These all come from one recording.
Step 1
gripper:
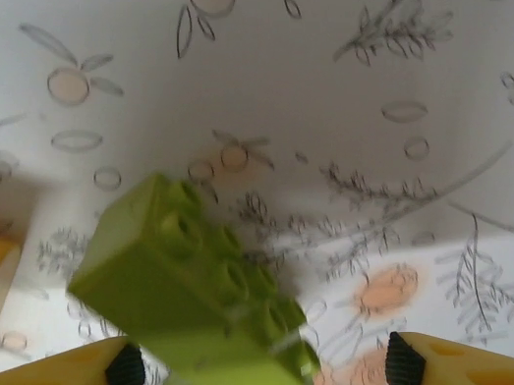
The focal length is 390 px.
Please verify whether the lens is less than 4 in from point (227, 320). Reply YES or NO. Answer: YES
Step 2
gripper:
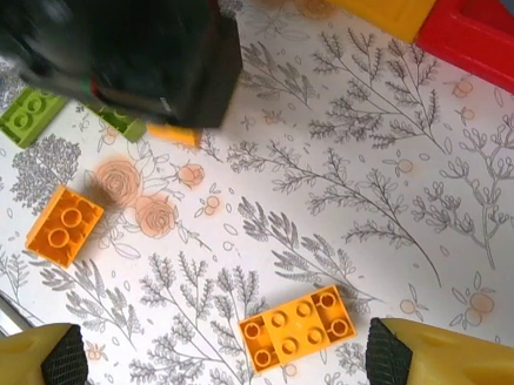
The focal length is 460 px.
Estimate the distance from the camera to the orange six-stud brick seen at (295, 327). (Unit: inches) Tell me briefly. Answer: 10.9 in, roughly.
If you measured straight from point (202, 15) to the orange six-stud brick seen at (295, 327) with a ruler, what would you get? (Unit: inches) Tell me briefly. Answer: Close to 7.4 in.
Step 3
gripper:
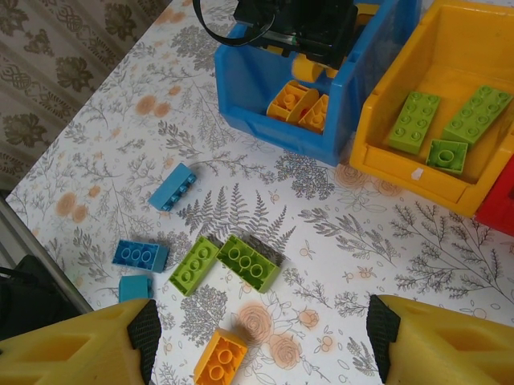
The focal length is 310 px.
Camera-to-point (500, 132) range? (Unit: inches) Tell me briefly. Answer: Roughly 11.6 in from the viewpoint.
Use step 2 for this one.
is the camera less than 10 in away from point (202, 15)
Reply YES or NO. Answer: YES
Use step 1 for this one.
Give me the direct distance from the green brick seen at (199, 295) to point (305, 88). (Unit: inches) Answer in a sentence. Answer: The distance is about 2.1 in.
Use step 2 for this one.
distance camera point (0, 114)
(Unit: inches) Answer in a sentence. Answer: It's 14.0 in away.
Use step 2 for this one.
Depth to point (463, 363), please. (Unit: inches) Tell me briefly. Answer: Maybe 2.9 in.
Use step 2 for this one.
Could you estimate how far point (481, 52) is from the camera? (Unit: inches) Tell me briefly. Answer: 11.1 in or so.
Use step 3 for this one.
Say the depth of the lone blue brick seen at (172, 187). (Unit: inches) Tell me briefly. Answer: 15.3 in from the camera.
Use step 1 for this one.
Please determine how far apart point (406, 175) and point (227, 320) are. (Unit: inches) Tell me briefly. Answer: Best guess: 2.4 in.
